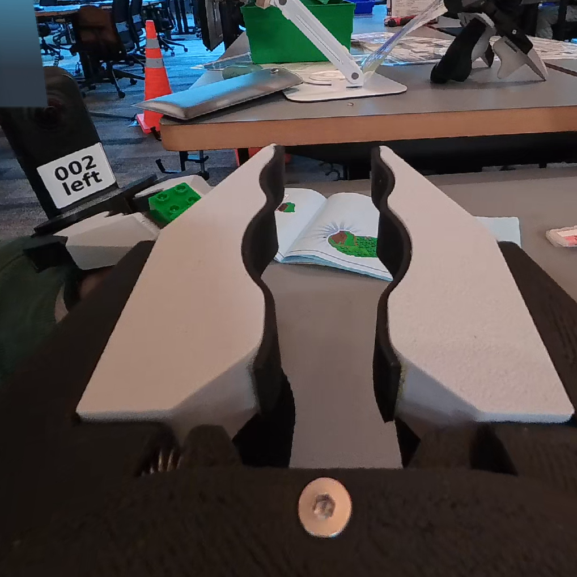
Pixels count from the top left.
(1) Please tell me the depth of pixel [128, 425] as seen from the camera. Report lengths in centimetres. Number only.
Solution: 7.0
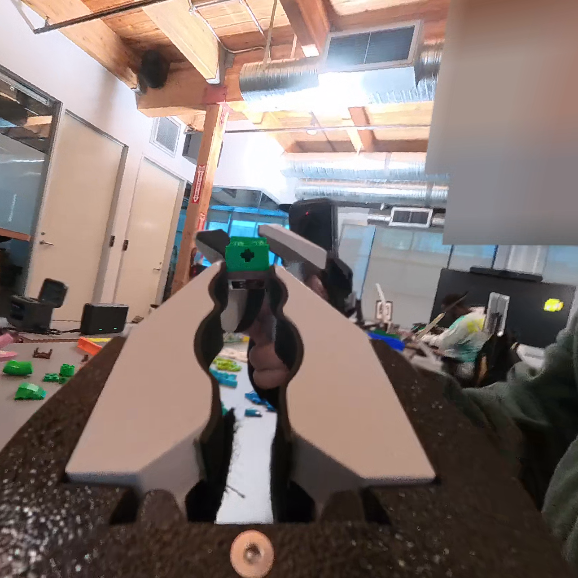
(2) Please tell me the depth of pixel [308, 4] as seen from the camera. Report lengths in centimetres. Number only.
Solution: 303.2
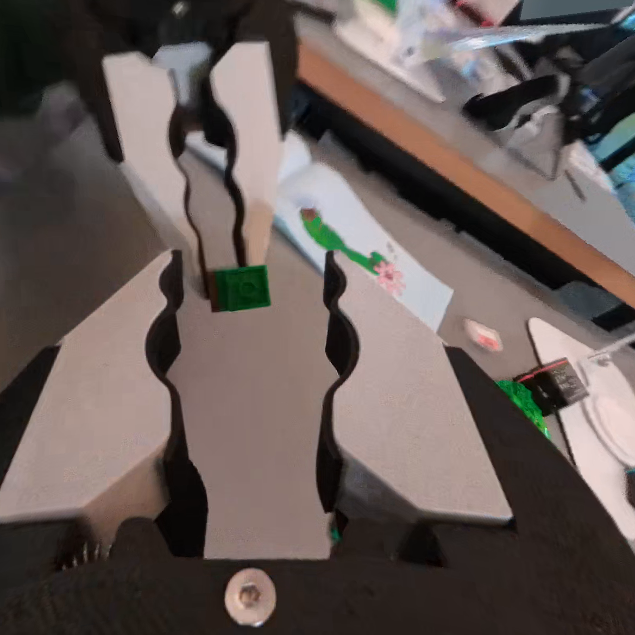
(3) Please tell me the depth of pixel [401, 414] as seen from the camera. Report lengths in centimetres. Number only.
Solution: 8.2
